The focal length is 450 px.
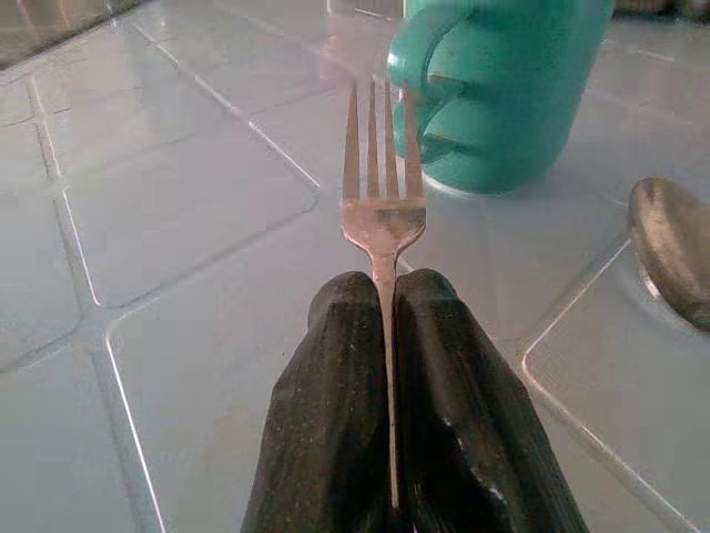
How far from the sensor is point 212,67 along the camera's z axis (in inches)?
13.96

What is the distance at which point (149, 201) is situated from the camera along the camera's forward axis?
0.209m

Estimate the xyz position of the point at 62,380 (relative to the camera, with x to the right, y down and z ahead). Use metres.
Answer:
(-0.091, 0.037, 0.137)

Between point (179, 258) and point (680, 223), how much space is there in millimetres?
184

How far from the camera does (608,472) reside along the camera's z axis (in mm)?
114

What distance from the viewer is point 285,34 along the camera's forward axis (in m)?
0.417

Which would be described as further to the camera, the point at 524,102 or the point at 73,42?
the point at 73,42

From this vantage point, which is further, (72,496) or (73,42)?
(73,42)

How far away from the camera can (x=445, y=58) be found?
5.97 inches

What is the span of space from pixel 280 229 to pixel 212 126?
11.7 cm

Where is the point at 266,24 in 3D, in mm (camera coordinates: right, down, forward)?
(-91, -233, 450)

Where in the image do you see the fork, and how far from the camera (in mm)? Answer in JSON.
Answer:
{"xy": [379, 212], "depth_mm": 122}

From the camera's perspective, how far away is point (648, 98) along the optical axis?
0.947ft

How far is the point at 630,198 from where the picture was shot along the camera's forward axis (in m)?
0.187

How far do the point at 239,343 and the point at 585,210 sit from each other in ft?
0.504

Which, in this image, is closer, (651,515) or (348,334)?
(348,334)

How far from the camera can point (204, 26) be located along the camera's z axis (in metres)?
0.460

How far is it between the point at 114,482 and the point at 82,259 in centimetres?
9.9
